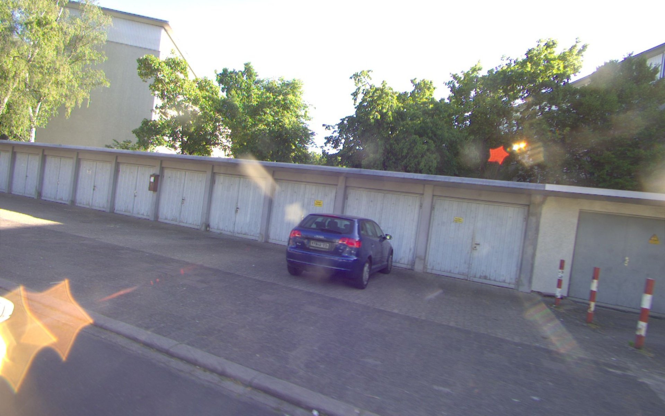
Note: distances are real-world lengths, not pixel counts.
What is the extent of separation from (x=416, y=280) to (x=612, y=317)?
422 cm

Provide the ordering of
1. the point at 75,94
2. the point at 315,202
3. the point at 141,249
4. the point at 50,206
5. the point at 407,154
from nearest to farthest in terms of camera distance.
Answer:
1. the point at 141,249
2. the point at 315,202
3. the point at 50,206
4. the point at 407,154
5. the point at 75,94

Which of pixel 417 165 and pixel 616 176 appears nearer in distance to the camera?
pixel 417 165

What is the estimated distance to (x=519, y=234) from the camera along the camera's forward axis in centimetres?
945

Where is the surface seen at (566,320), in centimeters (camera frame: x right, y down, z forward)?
(459, 195, 674)

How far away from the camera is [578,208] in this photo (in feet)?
29.0

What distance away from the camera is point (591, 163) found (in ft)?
79.1

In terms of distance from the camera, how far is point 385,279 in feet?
28.5

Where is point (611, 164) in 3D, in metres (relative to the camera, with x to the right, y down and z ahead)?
(17.26, -3.16, 21.29)

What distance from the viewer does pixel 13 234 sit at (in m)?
8.17

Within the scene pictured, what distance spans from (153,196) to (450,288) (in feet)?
41.0

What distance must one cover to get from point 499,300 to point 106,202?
652 inches

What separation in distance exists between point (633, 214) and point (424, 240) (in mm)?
5073

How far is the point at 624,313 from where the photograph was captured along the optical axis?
803 cm

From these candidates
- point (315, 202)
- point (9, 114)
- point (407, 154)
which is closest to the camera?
point (315, 202)

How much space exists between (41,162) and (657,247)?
25.3 metres

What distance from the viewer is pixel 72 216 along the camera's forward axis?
44.3 ft

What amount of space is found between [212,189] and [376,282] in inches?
329

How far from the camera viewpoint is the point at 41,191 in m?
18.0

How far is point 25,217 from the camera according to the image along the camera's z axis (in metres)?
11.2

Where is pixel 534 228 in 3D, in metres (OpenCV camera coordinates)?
(5.35, 0.30, 9.14)

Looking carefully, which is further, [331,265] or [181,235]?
[181,235]
